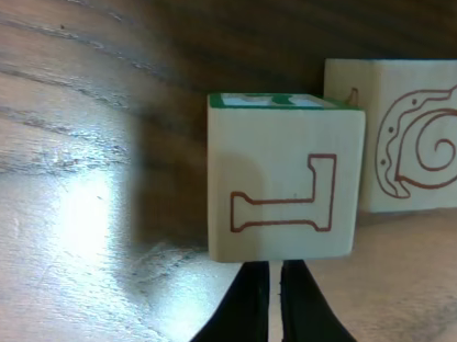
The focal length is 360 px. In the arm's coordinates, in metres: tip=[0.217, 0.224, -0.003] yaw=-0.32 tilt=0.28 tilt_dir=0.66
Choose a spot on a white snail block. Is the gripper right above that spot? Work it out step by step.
White snail block: at (433, 102)
Spot straight below the gripper: (262, 260)
Error right in the image: about 0.028 m
Error up in the image: about 0.048 m
Image right, in the arm's axes = (cos(yaw), sin(yaw)) = (cos(-0.32), sin(-0.32)) = (0.949, -0.315)
Image up, in the arm's axes = (-sin(yaw), cos(yaw)) = (0.315, 0.949)
Move = error right * image right + error up * image up = 0.028 * (0.949, -0.315) + 0.048 * (0.315, 0.949) = (0.042, 0.037) m
Goal = tip + move = (0.217, 0.224) + (0.042, 0.037) = (0.259, 0.261) m
Length of the move = sqrt(0.042^2 + 0.037^2) = 0.056 m
Lined up (within 0.02 m)? 0.056 >= 0.02, so no
